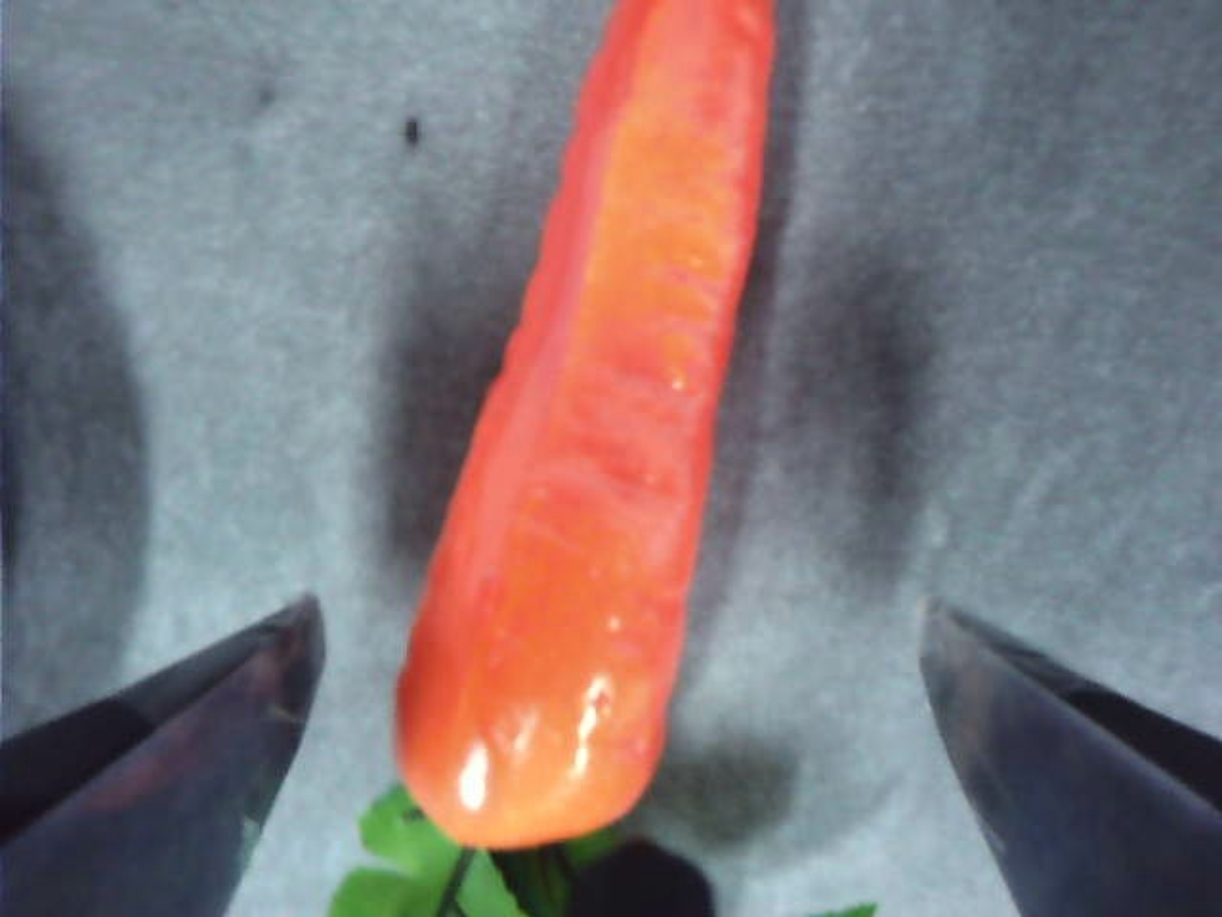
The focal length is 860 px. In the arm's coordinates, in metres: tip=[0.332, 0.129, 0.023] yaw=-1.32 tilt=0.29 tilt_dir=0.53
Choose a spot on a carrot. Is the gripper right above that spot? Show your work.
Carrot: pixel (541, 667)
Where the gripper would land: (625, 622)
Gap right in the picture ≈ -0.009 m
Gap up in the picture ≈ 0.000 m
Picture right, in the arm's axes = (cos(yaw), sin(yaw)) = (cos(-1.32), sin(-1.32)) = (0.248, -0.969)
Picture up, in the arm's axes = (-sin(yaw), cos(yaw)) = (0.969, 0.248)
Move = gap right · picture right + gap up · picture up = -0.009 · (0.248, -0.969) + 0.000 · (0.969, 0.248) = (-0.002, 0.009) m
Target = tip + move = (0.332, 0.129) + (-0.002, 0.009) = (0.330, 0.138) m
Length of the move = √((-0.002)² + 0.009²) = 0.009 m
Lined up (within 0.02 m)? 0.009 < 0.02, so yes
